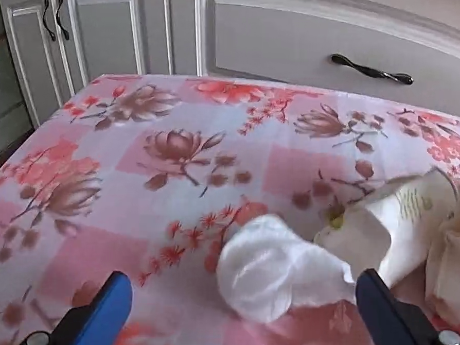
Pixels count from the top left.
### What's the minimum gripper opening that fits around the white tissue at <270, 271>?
5.0 cm

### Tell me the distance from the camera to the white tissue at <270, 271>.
12.6 cm

